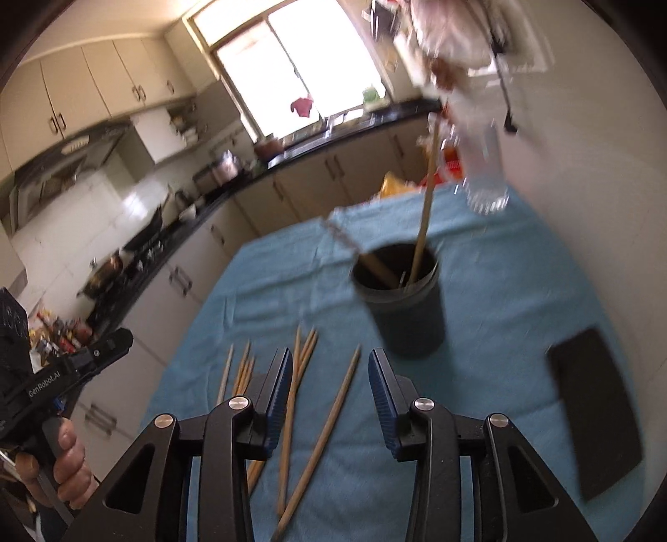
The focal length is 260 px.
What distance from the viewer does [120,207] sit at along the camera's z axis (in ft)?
4.074

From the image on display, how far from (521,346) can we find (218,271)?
145.7 cm

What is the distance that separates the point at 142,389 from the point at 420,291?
1137 mm

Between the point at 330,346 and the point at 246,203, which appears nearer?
the point at 330,346

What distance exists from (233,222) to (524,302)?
1.653m

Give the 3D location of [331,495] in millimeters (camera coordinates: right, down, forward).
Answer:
(2, 186, 175)

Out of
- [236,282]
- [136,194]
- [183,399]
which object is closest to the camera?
[183,399]

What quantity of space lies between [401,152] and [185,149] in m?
1.582

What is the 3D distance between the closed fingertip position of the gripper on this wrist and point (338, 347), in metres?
0.181

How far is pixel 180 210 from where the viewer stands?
1685mm

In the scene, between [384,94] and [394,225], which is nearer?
[394,225]

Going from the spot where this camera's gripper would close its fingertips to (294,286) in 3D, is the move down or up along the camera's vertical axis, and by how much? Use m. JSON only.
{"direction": "up", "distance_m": 0.039}

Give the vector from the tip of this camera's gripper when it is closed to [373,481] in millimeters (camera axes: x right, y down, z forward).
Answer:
(37, 131, 43)

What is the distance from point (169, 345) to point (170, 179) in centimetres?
146.1

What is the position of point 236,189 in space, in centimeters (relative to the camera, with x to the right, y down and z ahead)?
(-62.2, -66.6, 156.5)

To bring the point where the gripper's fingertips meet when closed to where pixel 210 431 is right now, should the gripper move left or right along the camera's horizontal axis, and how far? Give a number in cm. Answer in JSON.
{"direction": "left", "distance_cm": 3.6}

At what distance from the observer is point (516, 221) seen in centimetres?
32.0

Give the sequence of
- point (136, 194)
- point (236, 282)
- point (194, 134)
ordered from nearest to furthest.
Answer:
point (236, 282) < point (136, 194) < point (194, 134)

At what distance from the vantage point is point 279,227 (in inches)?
67.81

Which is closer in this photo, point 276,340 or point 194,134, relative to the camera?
point 276,340

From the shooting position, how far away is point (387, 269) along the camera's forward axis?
0.250m

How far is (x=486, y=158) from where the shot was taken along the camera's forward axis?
1.029ft

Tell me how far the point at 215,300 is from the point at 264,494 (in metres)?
0.438

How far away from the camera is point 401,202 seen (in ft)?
1.663

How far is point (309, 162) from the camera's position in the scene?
4.527ft

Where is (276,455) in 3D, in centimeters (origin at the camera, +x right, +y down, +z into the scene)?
(-5.5, 17.7, 22.4)

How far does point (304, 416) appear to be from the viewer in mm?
252
